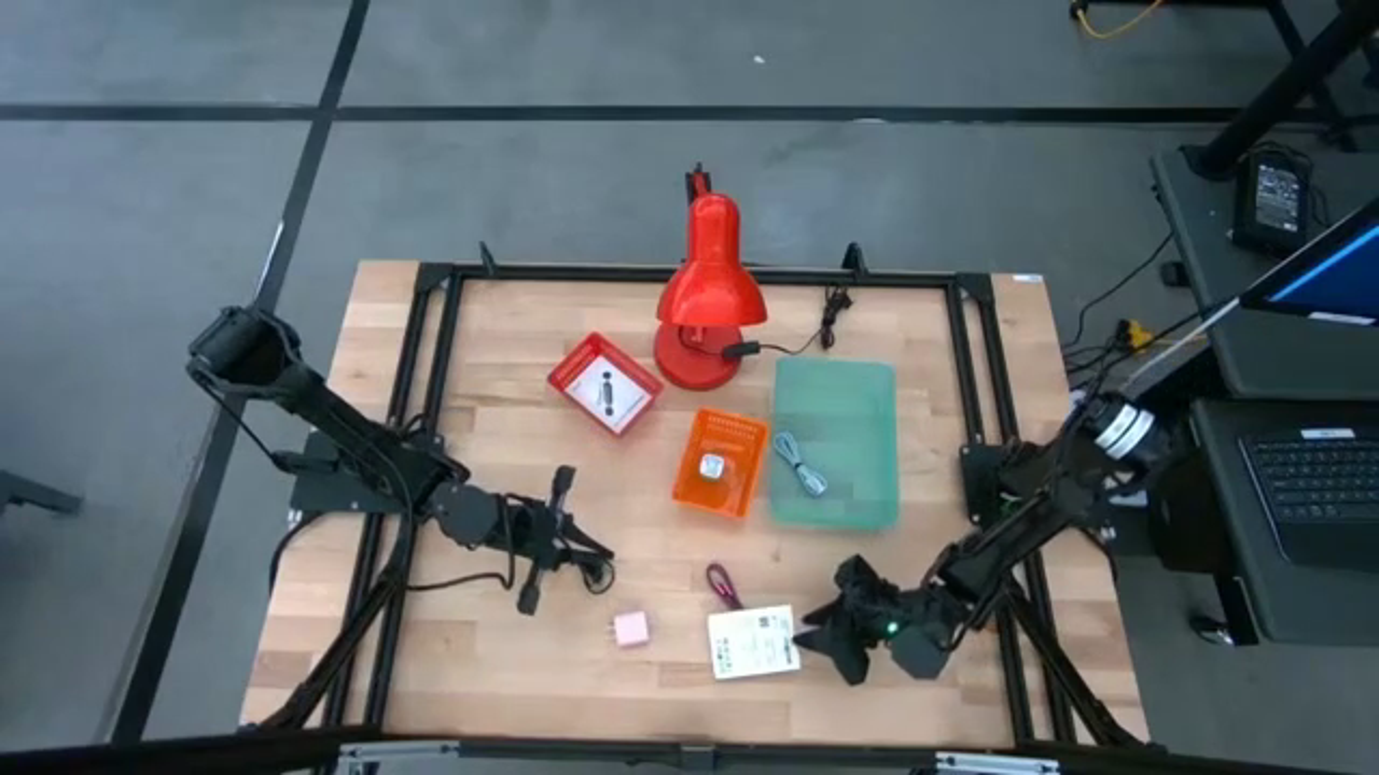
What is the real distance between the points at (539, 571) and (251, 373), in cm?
38.8
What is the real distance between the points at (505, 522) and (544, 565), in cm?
7.0
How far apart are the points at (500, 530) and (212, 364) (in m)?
0.346
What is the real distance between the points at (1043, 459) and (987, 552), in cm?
14.2
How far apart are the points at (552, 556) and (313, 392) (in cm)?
32.3
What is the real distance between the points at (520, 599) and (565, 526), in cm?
9.9
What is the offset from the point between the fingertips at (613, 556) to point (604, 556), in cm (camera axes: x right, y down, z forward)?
-1.0, -0.2, -1.0
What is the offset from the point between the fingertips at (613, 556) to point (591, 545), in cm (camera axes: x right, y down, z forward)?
-2.5, -1.7, -1.4
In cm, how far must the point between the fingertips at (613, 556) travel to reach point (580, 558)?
4.4
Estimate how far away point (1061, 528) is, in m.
0.693
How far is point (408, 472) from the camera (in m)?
0.793
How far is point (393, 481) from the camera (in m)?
0.784
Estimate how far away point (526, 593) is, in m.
0.803
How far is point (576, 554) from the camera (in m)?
0.843
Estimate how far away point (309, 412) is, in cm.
71.8
